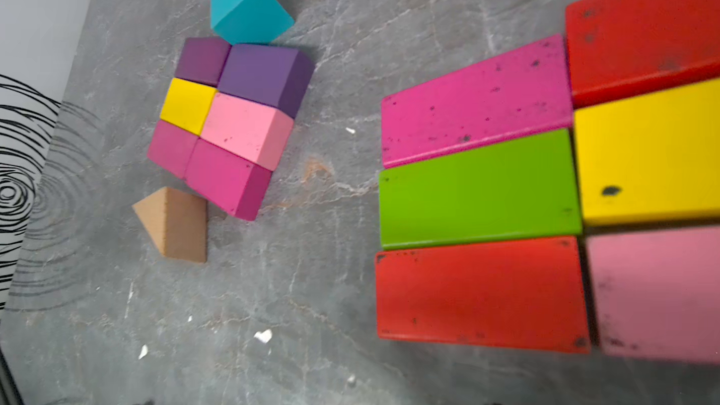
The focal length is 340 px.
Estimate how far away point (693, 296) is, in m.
0.077
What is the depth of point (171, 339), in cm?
21.9
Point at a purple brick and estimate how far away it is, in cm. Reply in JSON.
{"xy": [268, 74], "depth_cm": 18.3}
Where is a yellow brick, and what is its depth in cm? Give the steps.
Pixel: (701, 150)
Edges: (691, 84), (703, 218)
Apparent size = √((703 − 691)² + (218 − 84)²) = 135 px
Actual size ≈ 3.1 cm
Depth = focal length × actual size ÷ apparent size = 340 × 3.1 ÷ 135 = 7.8 cm
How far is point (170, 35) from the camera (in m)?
0.297
